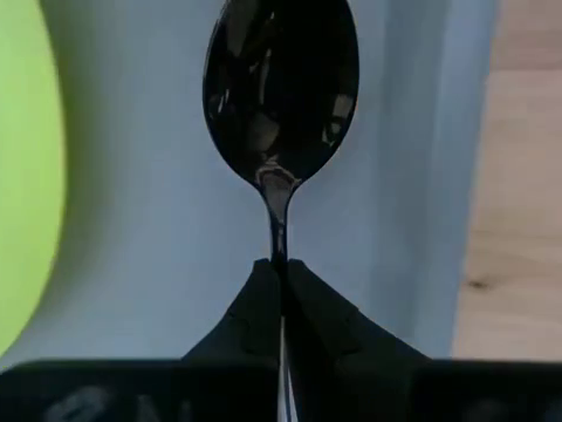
| tray floor (x, y) | <152, 235> |
| which nearer the spot at pixel <146, 291> or the dark spoon | the dark spoon |
| spatial distance the spot at pixel <492, 213> to the spot at pixel <225, 174> | 7.7 cm |
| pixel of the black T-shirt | not found |
| the spot at pixel <24, 260> distance from lens | 13.2 cm |
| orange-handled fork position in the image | orange-handled fork not visible |
